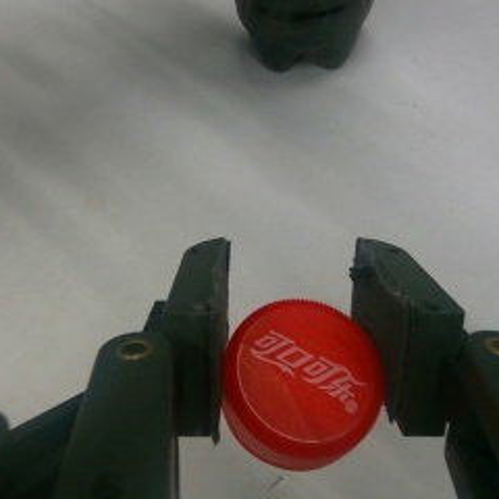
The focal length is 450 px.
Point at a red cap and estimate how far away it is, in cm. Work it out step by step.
Position in the image: (302, 381)
Edges: (303, 300), (303, 470)
Apparent size = 470 - 300 = 170 px
Actual size: about 2.6 cm
Distance from the camera = focal length * actual size / apparent size = 450 * 2.6 / 170 = 6.9 cm
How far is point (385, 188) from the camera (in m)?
0.182
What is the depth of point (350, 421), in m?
0.067
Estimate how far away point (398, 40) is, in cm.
21.5
